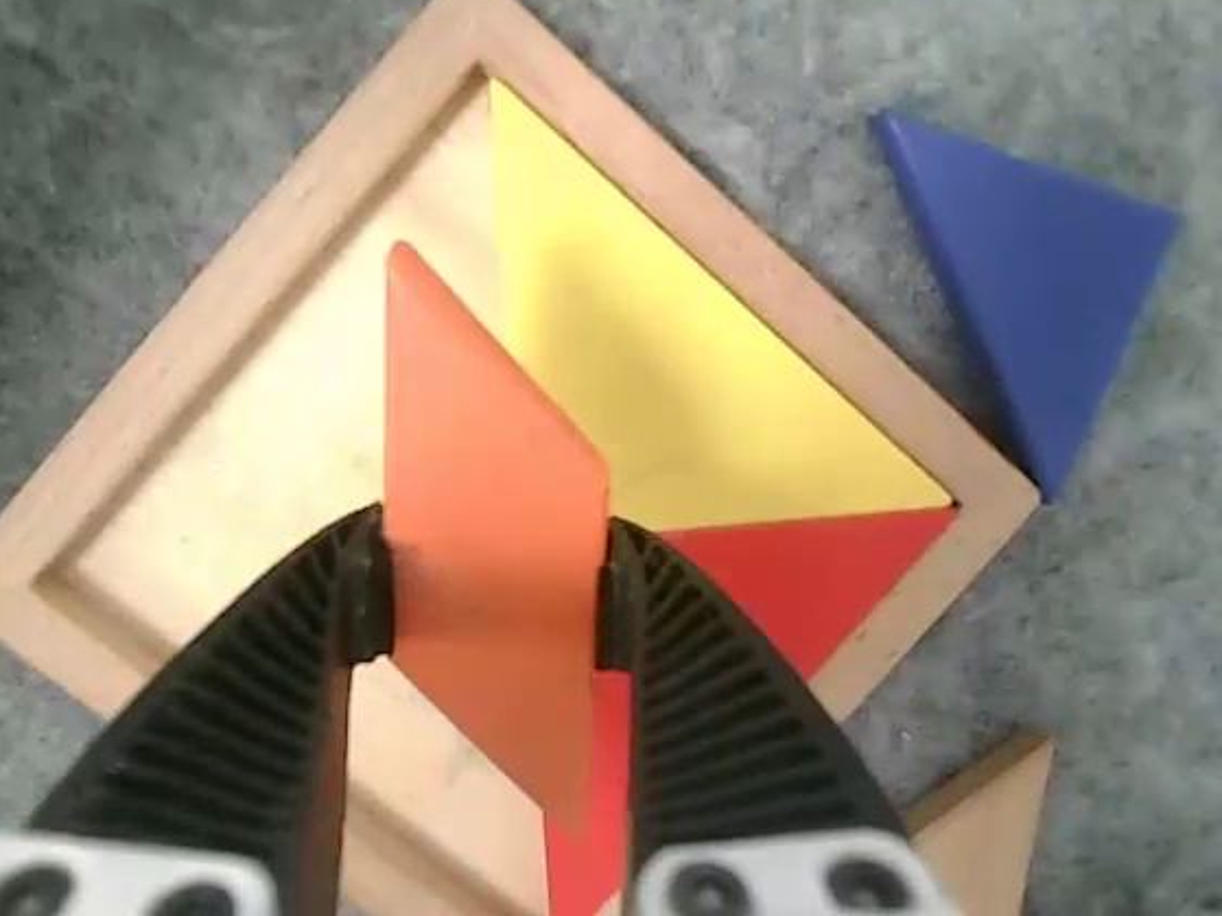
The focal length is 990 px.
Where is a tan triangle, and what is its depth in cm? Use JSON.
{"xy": [982, 796], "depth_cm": 16.6}
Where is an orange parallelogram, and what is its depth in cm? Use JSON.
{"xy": [482, 460], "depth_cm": 12.2}
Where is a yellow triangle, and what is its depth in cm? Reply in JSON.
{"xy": [698, 370], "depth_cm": 15.3}
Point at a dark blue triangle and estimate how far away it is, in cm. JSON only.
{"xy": [1037, 261], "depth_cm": 15.2}
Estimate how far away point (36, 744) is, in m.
0.16
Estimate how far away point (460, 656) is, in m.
0.13
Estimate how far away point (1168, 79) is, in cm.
15.9
